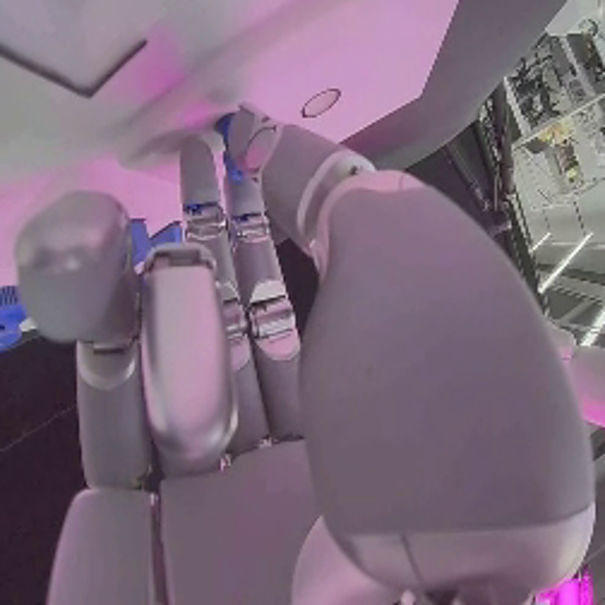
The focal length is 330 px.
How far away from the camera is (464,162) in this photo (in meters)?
0.618

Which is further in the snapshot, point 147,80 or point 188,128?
point 188,128

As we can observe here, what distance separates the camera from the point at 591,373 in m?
0.339

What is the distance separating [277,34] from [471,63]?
216 millimetres

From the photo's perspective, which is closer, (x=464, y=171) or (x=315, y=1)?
(x=315, y=1)

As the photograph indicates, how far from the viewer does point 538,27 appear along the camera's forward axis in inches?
7.66

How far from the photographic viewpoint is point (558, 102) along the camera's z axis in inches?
77.52

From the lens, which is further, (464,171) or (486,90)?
(464,171)

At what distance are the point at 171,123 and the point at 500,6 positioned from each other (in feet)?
0.650

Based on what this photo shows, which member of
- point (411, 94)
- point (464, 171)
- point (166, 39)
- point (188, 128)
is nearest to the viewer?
point (166, 39)

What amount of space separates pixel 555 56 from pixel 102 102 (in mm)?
3143

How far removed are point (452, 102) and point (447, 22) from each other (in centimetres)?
19.5

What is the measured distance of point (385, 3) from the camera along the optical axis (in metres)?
0.105

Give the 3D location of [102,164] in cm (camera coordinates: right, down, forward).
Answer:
(-8.0, -4.1, 11.0)

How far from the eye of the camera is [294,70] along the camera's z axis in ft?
0.396

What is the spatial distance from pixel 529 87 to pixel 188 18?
3.088 metres

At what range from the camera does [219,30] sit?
3.15 inches

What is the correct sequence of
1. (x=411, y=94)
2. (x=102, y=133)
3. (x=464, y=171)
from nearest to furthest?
(x=102, y=133) → (x=411, y=94) → (x=464, y=171)

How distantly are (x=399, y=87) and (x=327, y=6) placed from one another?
5.03 inches

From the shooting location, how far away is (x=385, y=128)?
11.10 inches

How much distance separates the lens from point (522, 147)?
7.668ft

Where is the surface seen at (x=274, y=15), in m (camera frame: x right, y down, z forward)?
(-0.010, -0.072, 0.086)

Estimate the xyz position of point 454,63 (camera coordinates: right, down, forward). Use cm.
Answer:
(11.8, -14.7, 20.4)
